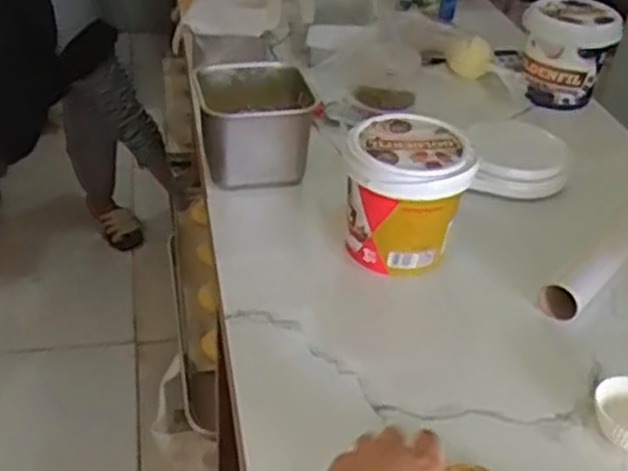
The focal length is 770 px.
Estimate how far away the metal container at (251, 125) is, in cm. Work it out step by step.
Edges: (257, 62), (257, 188)
Real size ≈ 15.5 cm
Apparent size = 188 − 62 = 126 px
Depth = focal length × real size / apparent size = 770 × 15.5 / 126 = 94.7 cm
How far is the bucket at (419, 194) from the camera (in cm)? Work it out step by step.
Edges: (410, 113), (410, 274)
Real size ≈ 16.8 cm
Apparent size = 274 − 113 = 161 px
Depth = focal length × real size / apparent size = 770 × 16.8 / 161 = 80.3 cm
